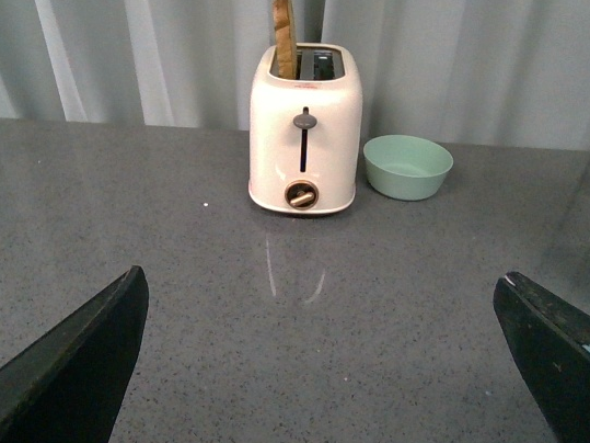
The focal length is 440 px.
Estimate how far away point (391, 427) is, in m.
0.32
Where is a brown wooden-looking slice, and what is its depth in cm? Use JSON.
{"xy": [282, 11], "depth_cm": 50.0}
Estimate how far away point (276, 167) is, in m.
0.50
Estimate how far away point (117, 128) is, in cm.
78.8
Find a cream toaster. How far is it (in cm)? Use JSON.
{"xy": [307, 117], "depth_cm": 45.1}
